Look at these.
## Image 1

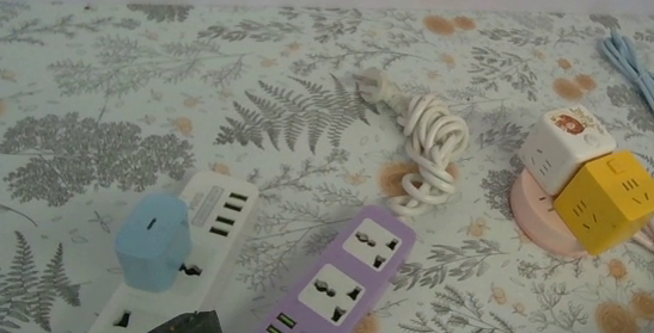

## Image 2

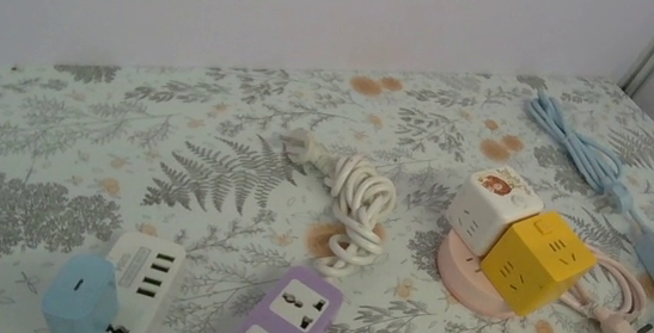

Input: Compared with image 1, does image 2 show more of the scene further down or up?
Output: up
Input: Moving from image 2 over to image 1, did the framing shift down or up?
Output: down
